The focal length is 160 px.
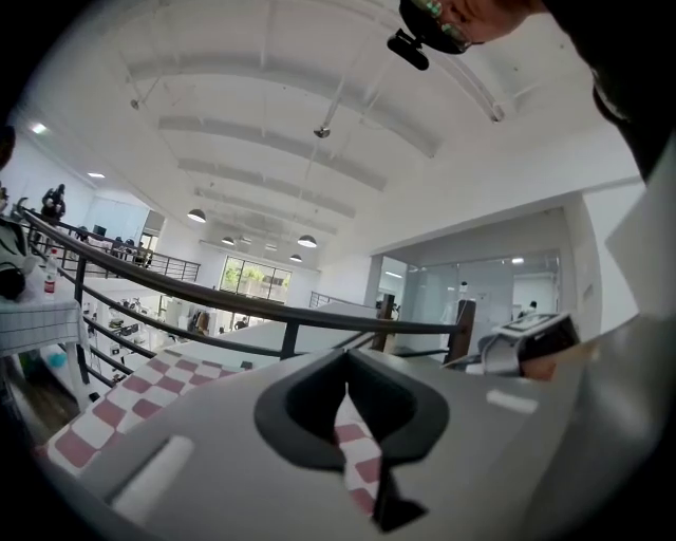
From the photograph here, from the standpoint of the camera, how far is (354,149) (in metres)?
2.576

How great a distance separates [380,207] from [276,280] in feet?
13.931

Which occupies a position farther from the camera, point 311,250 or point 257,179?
point 311,250

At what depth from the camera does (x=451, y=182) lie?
67.44 inches

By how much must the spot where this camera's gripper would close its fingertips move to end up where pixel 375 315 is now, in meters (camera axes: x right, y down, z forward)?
(0.585, 0.709, 2.513)

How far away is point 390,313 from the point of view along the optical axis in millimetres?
2622

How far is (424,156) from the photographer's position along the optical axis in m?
2.210

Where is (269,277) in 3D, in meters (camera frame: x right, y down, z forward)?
(-2.545, 0.242, 5.460)

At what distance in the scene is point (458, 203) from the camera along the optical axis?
1592 millimetres

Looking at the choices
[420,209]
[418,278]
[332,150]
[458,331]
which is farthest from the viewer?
[418,278]

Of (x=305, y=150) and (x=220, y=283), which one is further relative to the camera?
(x=220, y=283)

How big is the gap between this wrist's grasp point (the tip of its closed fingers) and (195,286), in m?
0.787

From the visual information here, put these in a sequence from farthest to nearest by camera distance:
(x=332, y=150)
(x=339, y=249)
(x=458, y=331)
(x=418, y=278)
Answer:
(x=339, y=249)
(x=418, y=278)
(x=332, y=150)
(x=458, y=331)

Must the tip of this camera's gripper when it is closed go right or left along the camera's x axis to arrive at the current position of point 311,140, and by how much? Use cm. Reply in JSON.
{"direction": "left", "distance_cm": 57.1}

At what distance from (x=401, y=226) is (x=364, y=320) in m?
2.179

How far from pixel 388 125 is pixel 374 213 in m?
1.924

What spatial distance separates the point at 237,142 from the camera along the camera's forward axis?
245.5 cm

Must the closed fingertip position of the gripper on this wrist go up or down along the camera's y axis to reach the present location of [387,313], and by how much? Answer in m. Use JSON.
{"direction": "down", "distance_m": 0.671}

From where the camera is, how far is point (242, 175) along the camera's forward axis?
3.405 metres

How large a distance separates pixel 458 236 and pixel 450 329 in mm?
2563

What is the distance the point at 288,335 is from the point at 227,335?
1579 millimetres

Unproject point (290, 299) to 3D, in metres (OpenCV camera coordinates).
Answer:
(-1.730, 1.011, 5.382)

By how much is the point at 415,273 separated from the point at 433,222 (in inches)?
109.39

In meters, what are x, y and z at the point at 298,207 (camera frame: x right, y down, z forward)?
(-1.242, -1.861, 4.434)

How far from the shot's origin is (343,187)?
11.748 ft

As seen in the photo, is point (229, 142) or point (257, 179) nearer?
point (229, 142)

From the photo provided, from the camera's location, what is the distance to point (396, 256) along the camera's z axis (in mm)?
4131
